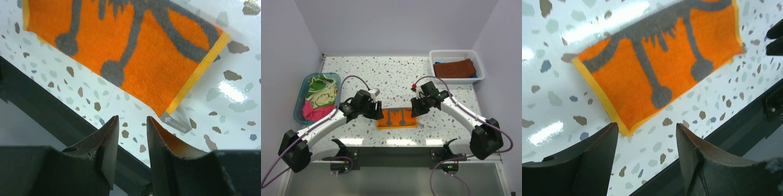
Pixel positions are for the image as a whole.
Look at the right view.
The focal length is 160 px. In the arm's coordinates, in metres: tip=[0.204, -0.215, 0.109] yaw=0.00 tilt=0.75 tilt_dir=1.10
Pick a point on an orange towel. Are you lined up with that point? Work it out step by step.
Orange towel: pixel (660, 61)
Going straight down, the gripper lands at: (626, 108)
Gap right in the image ≈ 0.053 m
Gap up in the image ≈ 0.063 m
Image right, in the arm's axes = (cos(yaw), sin(yaw)) = (cos(0.00), sin(0.00)) = (1.000, 0.000)
Image up, in the arm's axes = (-sin(yaw), cos(yaw)) = (0.000, 1.000)
Move = gap right × image right + gap up × image up = 0.053 × (1.000, 0.000) + 0.063 × (0.000, 1.000) = (0.053, 0.063) m
Target = tip + move = (0.204, -0.215) + (0.053, 0.063) = (0.257, -0.152) m
Distance to move = √(0.053² + 0.063²) = 0.082 m
Lined up (within 0.02 m)? 0.082 ≥ 0.02, so no
